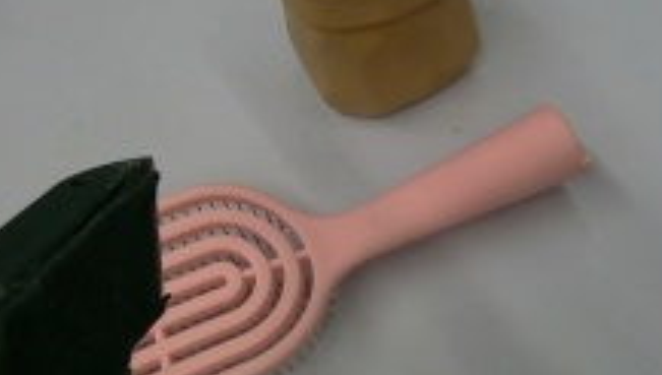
What is the direct line distance between the surface at <114, 294> and the surface at <507, 62>?
a: 12.5 cm b: 6.1 cm c: 25.5 cm d: 52.0 cm
=> c
Please tell me whether the surface at <96, 315> or the surface at <151, 86> is farther from the camera.
a: the surface at <151, 86> b: the surface at <96, 315>
=> a
Can you tell me which is farther away, the surface at <114, 294> or the surface at <306, 59>?
a: the surface at <114, 294> b: the surface at <306, 59>
=> b
Can you see whether the surface at <459, 163> or the surface at <364, 169> is farther from the camera?
a: the surface at <459, 163> b: the surface at <364, 169>
=> b
The surface at <459, 163> and the surface at <151, 86>: distance?
a: 28.4 cm b: 9.1 cm c: 16.1 cm d: 5.2 cm
=> c
depth from camera for the surface at <507, 62>
a: 14.5 cm b: 30.0 cm
=> b
Please estimate how far the surface at <96, 315> lies from the surface at <364, 169>.
a: 44.6 cm b: 21.0 cm
=> b
